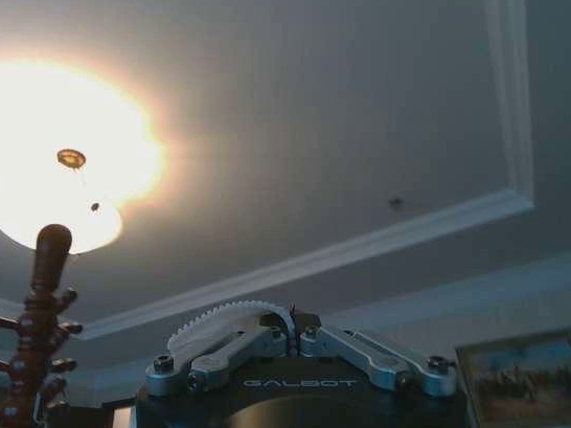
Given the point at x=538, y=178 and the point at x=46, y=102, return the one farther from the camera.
point at x=538, y=178
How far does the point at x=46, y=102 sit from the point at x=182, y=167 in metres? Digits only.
0.69
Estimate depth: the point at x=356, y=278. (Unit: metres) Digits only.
3.20
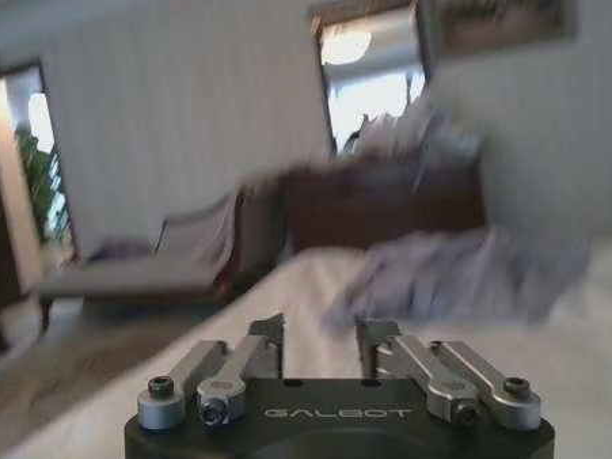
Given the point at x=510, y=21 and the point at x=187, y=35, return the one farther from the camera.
point at x=187, y=35
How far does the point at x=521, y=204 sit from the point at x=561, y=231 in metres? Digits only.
0.27
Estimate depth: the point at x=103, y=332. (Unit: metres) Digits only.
3.52
